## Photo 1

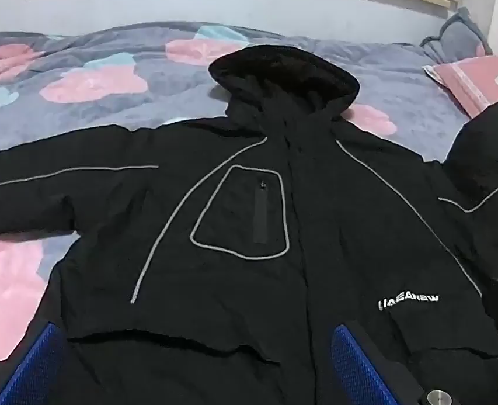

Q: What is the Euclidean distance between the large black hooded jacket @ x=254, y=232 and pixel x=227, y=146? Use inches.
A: 7.0
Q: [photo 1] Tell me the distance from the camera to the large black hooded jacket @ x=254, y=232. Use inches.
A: 15.7
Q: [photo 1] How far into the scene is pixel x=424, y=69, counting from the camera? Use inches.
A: 36.4
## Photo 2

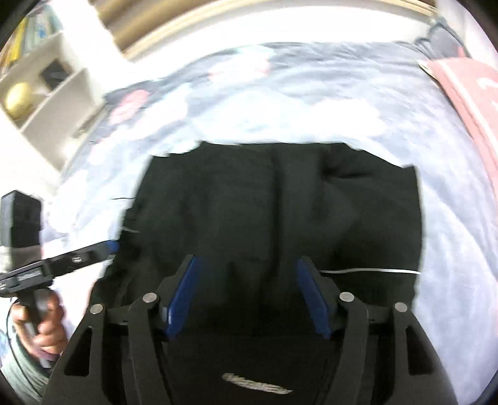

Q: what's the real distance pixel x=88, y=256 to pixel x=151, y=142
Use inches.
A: 17.1
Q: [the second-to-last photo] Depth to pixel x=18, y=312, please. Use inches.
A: 10.9
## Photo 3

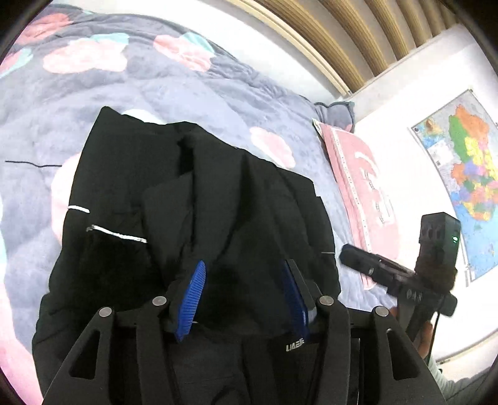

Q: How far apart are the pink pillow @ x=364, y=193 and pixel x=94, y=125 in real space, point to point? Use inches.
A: 31.2
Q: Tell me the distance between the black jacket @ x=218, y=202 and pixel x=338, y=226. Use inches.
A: 18.1
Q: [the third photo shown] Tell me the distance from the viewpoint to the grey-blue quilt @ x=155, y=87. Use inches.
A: 12.2
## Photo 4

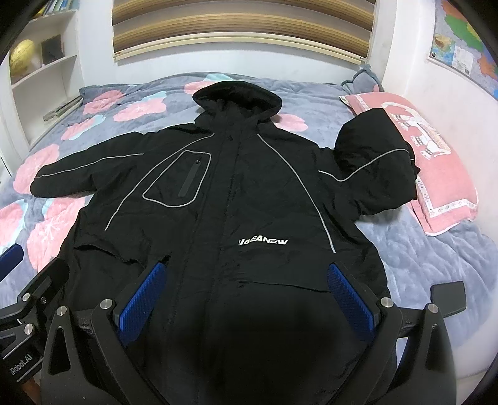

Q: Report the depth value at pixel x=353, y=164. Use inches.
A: 13.5
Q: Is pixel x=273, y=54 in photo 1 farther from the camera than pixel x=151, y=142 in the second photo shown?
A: yes
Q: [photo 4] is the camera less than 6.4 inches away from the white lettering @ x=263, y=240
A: no
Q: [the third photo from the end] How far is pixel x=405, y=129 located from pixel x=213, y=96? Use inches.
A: 19.7
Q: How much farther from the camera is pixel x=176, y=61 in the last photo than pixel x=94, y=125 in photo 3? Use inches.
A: 22.7
